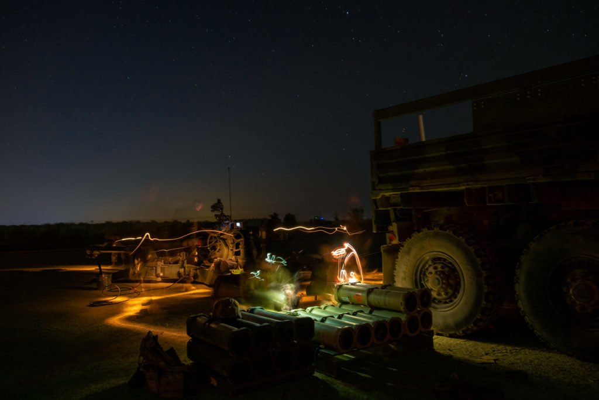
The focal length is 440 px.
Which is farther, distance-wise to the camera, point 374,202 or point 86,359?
point 374,202

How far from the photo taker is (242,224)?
15.8m

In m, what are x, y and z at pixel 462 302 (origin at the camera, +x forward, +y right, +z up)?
(6.97, 2.61, -1.64)

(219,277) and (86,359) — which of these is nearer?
(86,359)

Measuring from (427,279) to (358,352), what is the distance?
2054 millimetres

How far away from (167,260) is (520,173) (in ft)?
40.7

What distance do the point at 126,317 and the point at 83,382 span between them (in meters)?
4.34

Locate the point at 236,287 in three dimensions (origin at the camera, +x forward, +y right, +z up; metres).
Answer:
(11.12, -1.61, -2.24)

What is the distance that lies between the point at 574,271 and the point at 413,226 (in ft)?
10.1

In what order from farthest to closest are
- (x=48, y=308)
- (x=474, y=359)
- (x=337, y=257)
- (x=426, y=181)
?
(x=337, y=257) → (x=48, y=308) → (x=426, y=181) → (x=474, y=359)

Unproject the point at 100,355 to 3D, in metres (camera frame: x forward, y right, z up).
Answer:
(6.75, -3.09, -2.41)

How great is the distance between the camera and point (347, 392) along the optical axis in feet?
16.3

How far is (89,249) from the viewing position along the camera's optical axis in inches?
588

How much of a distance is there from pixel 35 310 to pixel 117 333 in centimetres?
424

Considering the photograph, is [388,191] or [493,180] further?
[388,191]

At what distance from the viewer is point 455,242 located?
7.13m

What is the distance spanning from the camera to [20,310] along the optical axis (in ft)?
35.7

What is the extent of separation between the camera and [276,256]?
14.0m

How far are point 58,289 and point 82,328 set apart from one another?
6750 mm

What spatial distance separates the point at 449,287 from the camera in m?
7.28

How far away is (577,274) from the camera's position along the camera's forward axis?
572 centimetres

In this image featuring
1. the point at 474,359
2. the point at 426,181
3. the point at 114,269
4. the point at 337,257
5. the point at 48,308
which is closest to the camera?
the point at 474,359

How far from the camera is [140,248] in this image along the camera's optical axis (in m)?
15.6
